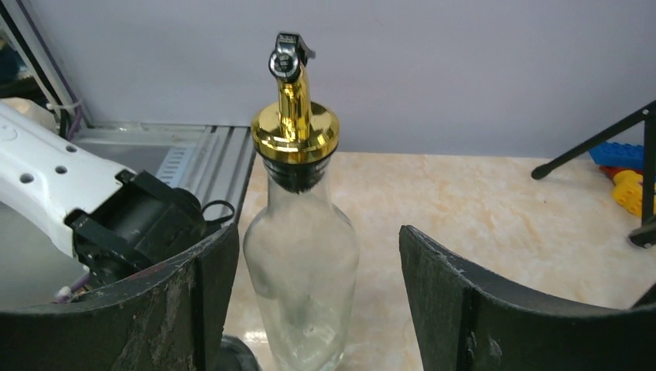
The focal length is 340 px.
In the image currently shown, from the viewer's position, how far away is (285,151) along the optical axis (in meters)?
0.12

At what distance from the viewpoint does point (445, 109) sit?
53.7cm

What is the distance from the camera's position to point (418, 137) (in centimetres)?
57.5

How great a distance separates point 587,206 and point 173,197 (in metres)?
0.52

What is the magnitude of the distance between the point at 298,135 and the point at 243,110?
0.45 m

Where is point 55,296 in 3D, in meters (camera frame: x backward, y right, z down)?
(-0.344, -0.285, 0.113)

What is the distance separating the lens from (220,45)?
1.546 ft

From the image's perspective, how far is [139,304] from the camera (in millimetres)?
70

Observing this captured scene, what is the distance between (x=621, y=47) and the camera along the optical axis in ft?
1.52

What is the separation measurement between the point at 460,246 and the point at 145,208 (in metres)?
0.34

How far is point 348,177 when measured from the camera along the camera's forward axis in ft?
1.61

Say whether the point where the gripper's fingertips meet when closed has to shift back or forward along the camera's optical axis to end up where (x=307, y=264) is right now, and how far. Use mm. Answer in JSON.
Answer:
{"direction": "forward", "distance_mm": 25}

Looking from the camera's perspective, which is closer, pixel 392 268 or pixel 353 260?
pixel 353 260

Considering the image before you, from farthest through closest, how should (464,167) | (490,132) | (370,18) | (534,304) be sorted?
1. (490,132)
2. (464,167)
3. (370,18)
4. (534,304)

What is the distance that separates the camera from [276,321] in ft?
0.69

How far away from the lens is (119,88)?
0.52m

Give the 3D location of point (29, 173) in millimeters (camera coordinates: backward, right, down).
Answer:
(-229, -207, -10)

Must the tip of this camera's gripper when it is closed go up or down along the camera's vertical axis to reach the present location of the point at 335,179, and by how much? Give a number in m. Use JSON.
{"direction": "up", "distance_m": 0.032}

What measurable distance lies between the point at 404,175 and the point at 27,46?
55.0 cm

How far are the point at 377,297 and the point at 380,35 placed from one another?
13.46 inches

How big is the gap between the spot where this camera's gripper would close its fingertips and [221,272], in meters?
0.04

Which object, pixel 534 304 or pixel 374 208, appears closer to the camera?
pixel 534 304

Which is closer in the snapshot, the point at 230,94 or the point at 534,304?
the point at 534,304

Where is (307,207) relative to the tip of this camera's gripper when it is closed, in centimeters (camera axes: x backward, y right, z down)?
(-0.5, -0.6, -1.1)

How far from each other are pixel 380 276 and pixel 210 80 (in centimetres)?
38.0

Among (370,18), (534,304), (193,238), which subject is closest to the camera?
(534,304)

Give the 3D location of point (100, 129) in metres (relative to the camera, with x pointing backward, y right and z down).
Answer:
(-0.551, -0.380, -0.097)
